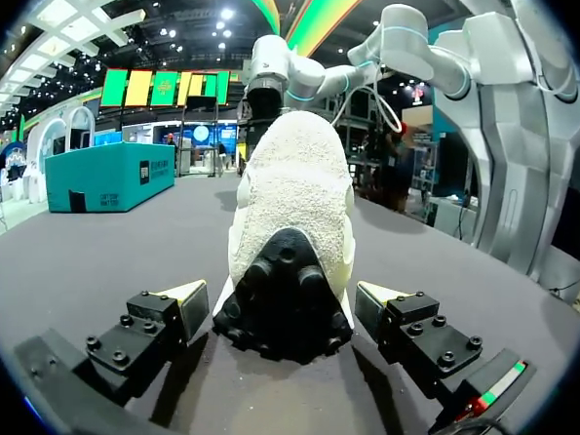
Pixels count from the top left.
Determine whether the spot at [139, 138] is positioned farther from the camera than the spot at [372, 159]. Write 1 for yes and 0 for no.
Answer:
1
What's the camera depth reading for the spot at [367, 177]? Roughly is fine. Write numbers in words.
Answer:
one hundred ten inches
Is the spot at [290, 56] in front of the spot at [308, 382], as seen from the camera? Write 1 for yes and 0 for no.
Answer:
0
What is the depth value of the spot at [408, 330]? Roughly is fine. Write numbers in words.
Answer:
two inches
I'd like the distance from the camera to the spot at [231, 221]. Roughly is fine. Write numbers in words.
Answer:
thirteen inches
